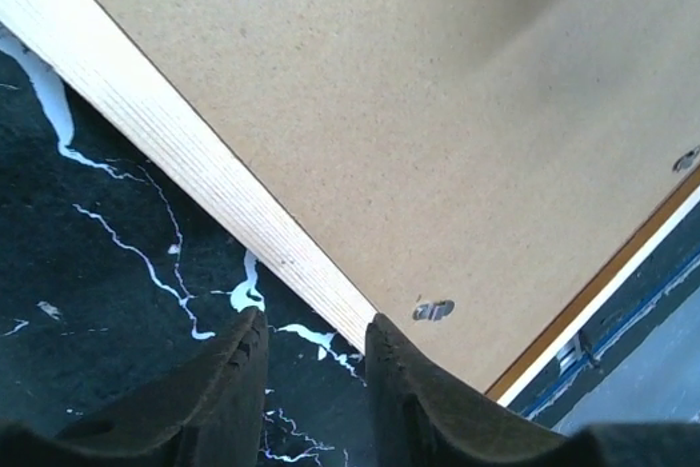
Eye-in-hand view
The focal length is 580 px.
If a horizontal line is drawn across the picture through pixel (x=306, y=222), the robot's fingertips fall below it.
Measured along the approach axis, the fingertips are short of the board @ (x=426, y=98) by 7cm.
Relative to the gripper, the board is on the right.
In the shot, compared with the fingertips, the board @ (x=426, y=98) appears higher.
